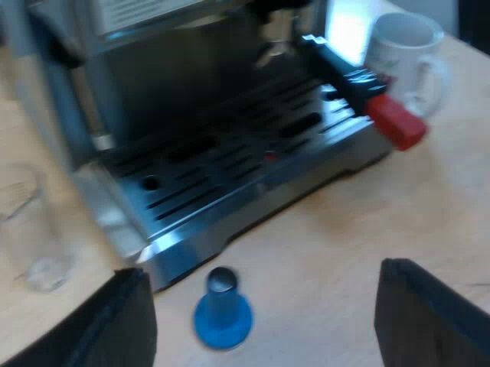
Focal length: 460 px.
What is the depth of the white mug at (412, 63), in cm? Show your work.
Real size ≈ 9.4 cm
Edge pixels: (367, 52), (448, 73)
Size in the image = √((448 − 367)² + (73 − 52)²) = 84 px
Distance = focal length × real size ÷ size in the image = 460 × 9.4 ÷ 84 = 51.5 cm
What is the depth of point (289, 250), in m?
0.447
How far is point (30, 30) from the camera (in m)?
0.343
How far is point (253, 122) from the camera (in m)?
0.483
